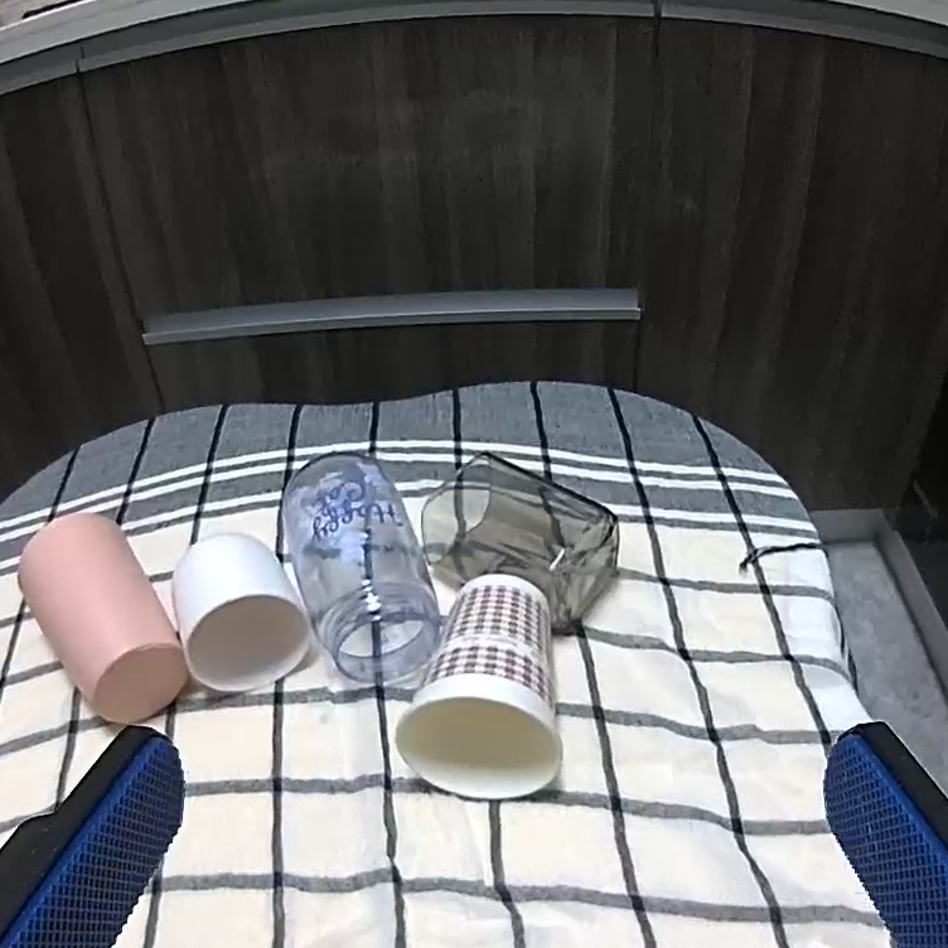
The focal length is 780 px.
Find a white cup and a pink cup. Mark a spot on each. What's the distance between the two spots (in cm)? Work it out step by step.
White cup: at (236, 608), depth ~ 35.9 cm
Pink cup: at (82, 579), depth ~ 36.4 cm
Difference across the image ~ 9.2 cm
Depth difference = 36.4 - 35.9 = 0.5 cm
Distance = sqrt(difference across the image**2 + depth difference**2) = sqrt(9.2**2 + 0.5**2) = 9.2 cm
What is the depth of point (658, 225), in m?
0.776
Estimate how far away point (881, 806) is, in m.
0.090
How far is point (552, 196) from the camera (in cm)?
75.5
